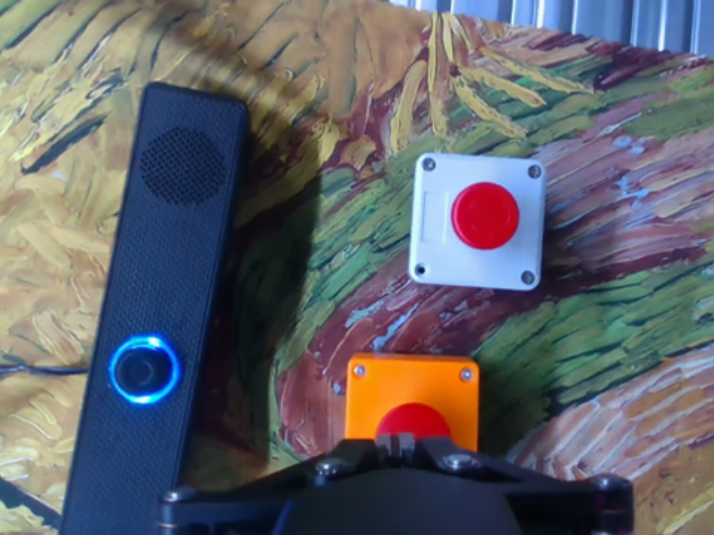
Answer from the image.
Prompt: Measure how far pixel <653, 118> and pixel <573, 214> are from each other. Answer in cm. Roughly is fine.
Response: Approximately 8 centimetres.

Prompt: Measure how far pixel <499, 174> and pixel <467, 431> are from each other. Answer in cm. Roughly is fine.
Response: Approximately 14 centimetres.

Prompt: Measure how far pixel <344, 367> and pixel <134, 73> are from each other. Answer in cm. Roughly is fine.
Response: Approximately 23 centimetres.

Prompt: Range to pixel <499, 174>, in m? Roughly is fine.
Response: Approximately 0.36 metres.

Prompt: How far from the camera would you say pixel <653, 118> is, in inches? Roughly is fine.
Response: Approximately 16 inches.

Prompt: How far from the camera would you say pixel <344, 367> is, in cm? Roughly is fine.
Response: Approximately 43 centimetres.

